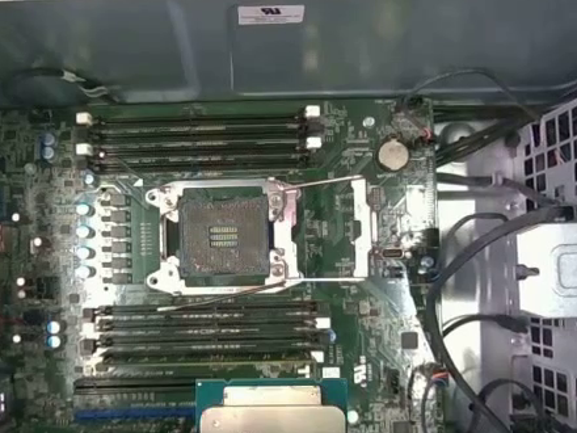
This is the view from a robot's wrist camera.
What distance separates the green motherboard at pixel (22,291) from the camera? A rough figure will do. about 32 cm
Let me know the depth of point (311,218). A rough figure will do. about 35 cm
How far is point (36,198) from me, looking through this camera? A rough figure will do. about 34 cm
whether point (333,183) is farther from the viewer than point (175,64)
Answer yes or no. yes
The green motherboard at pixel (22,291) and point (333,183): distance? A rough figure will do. about 22 cm
